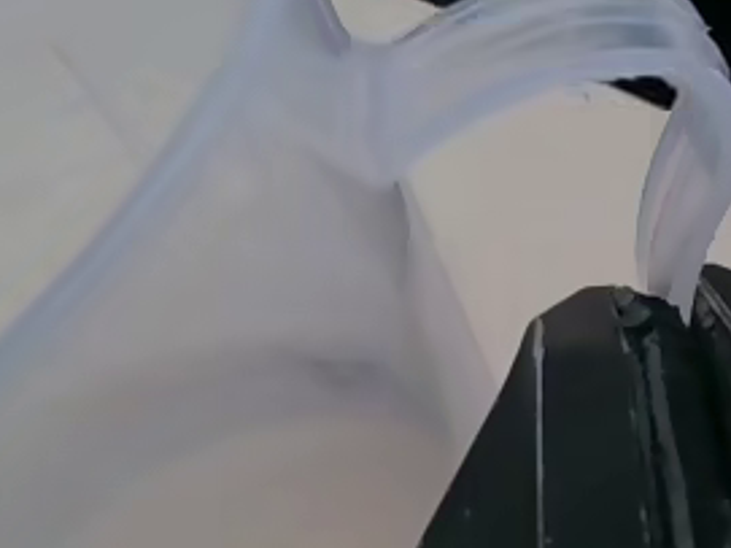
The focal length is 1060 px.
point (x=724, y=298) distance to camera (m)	0.07
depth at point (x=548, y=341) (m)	0.07
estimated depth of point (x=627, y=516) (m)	0.06
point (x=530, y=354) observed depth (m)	0.07
